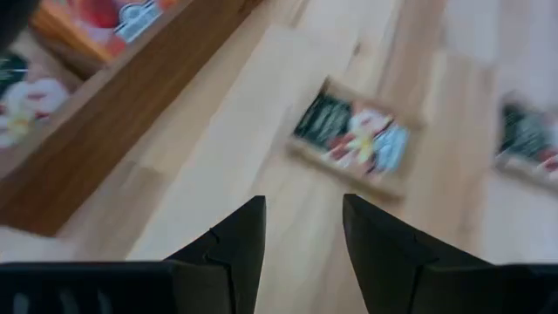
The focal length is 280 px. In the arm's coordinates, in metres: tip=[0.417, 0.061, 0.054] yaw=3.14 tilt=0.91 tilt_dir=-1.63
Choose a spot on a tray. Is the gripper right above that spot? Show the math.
Tray: at (354, 139)
Spot straight below the gripper: (292, 245)
Error right in the image: about 0.041 m
Error up in the image: about 0.066 m
Image right, in the arm's axes = (cos(yaw), sin(yaw)) = (cos(3.14), sin(3.14)) = (-1.000, 0.002)
Image up, in the arm's axes = (-sin(yaw), cos(yaw)) = (-0.002, -1.000)
Move = error right * image right + error up * image up = 0.041 * (-1.000, 0.002) + 0.066 * (-0.002, -1.000) = (-0.041, -0.066) m
Target = tip + move = (0.417, 0.061) + (-0.041, -0.066) = (0.376, -0.005) m
Distance to move = sqrt((-0.041)^2 + (-0.066)^2) = 0.078 m
Lined up (within 0.02 m)? 0.078 >= 0.02, so no
